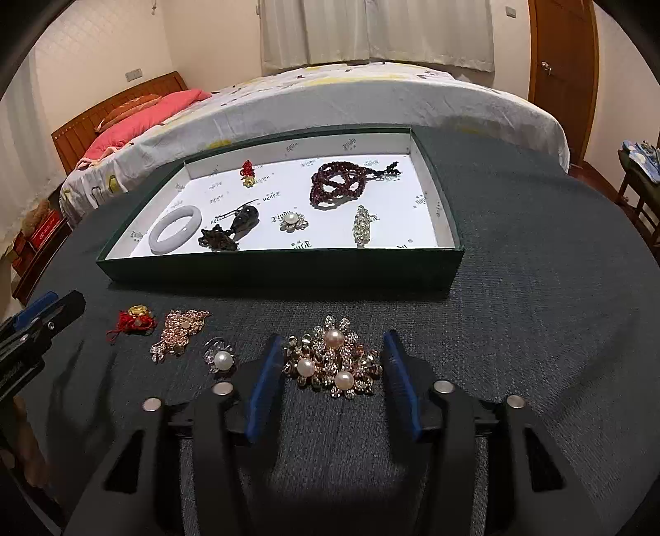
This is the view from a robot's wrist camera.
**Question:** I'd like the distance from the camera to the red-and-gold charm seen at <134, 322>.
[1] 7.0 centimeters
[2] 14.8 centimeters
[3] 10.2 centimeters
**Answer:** 2

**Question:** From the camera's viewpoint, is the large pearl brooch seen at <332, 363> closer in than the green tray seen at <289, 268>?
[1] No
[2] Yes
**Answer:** 2

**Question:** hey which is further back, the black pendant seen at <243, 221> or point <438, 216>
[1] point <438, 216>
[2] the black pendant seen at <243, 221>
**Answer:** 2

